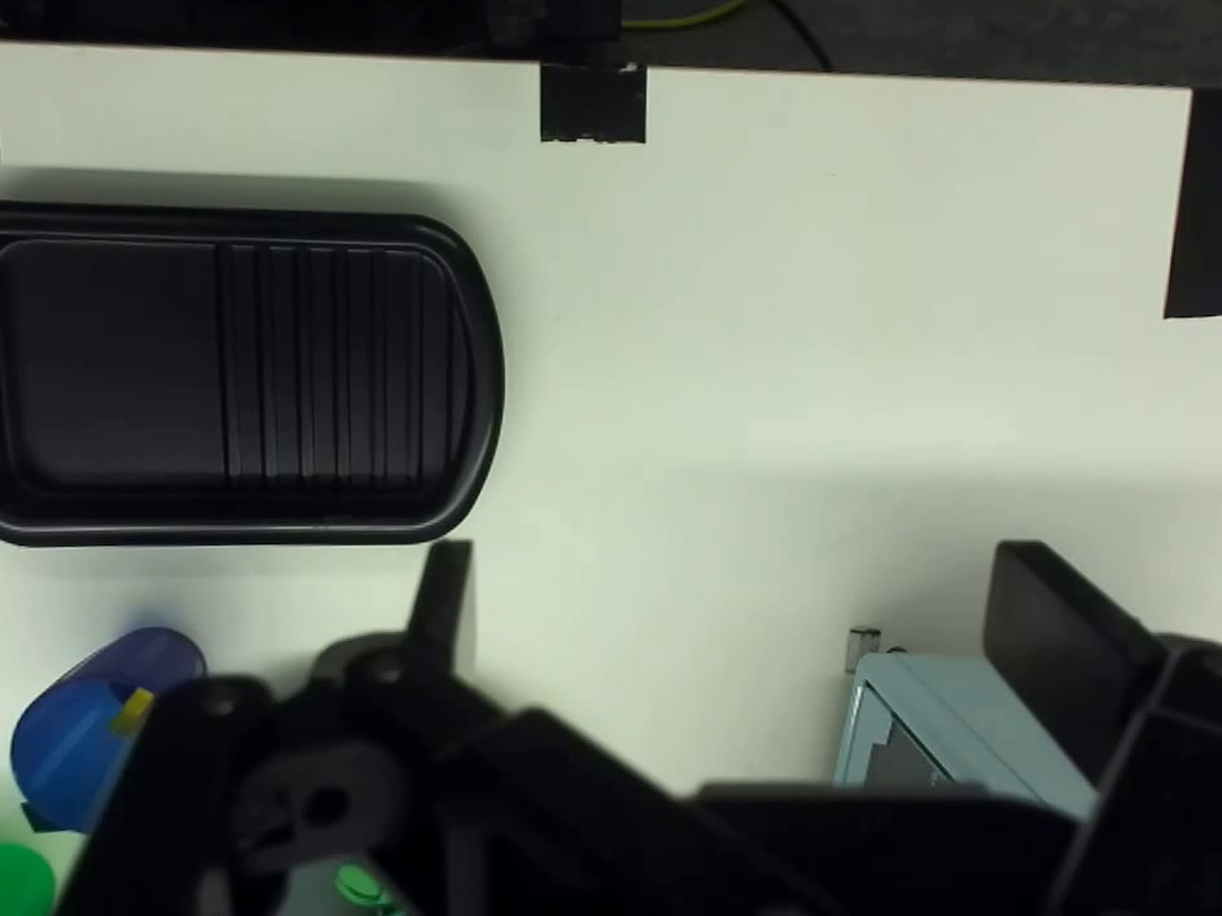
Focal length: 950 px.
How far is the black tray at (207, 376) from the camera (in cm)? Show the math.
True size ≈ 15.4 cm
Edge pixels: (206, 210), (206, 542)
Size in the image = 542 - 210 = 332 px
Distance from the camera = focal length × true size / size in the image = 950 × 15.4 / 332 = 44.1 cm
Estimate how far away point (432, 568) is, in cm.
14.3
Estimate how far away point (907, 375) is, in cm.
50.0
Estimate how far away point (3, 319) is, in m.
0.441
